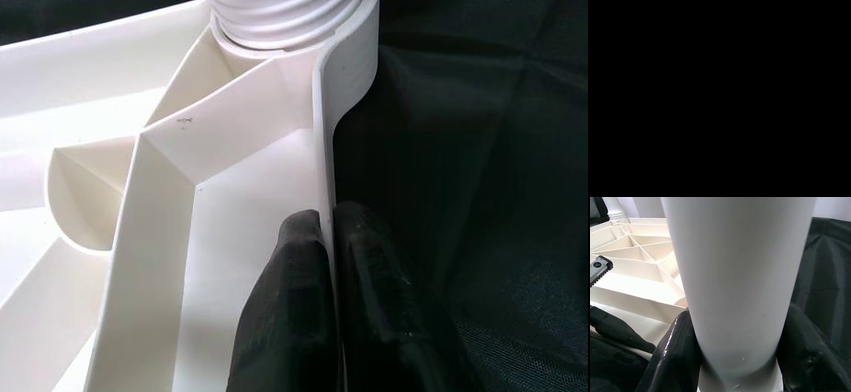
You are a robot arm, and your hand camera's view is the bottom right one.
The estimated depth of pixel (646, 263) from the camera is 293mm.
Measured in 3D, the distance from pixel (762, 306) to pixel (680, 317) is 36mm.
The estimated depth of pixel (762, 306) from the camera is 50mm.
